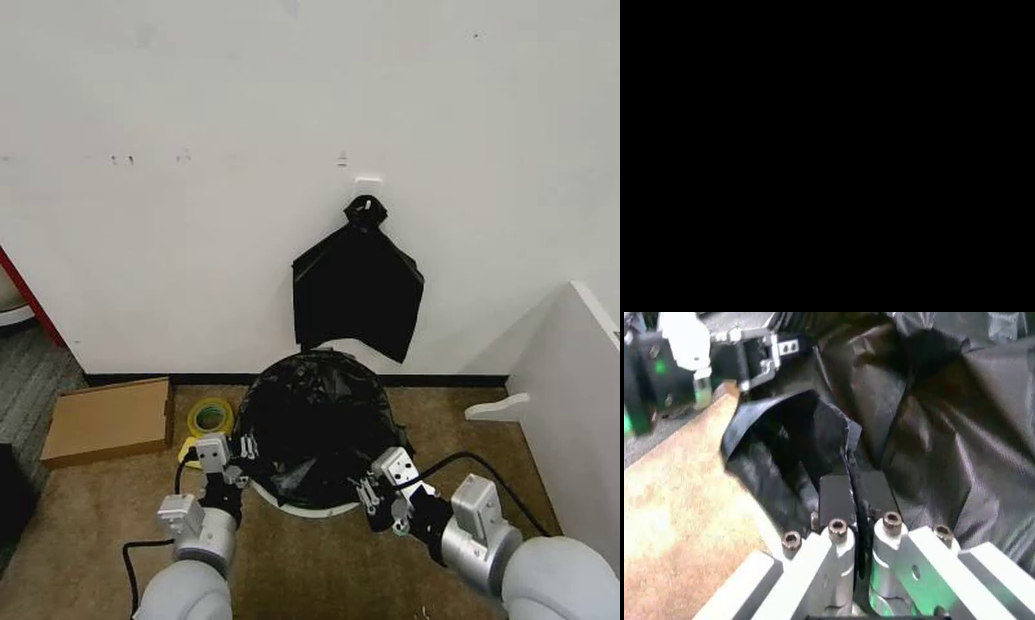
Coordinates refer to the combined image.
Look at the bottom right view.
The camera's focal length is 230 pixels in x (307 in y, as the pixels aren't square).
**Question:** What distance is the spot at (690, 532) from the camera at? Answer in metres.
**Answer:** 0.553

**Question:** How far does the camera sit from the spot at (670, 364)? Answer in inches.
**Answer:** 6.6

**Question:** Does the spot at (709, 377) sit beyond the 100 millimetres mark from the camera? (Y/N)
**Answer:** Y

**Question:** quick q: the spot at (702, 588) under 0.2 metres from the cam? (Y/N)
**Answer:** N

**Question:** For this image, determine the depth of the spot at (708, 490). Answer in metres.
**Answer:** 0.610

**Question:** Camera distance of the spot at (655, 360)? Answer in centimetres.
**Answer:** 16.2

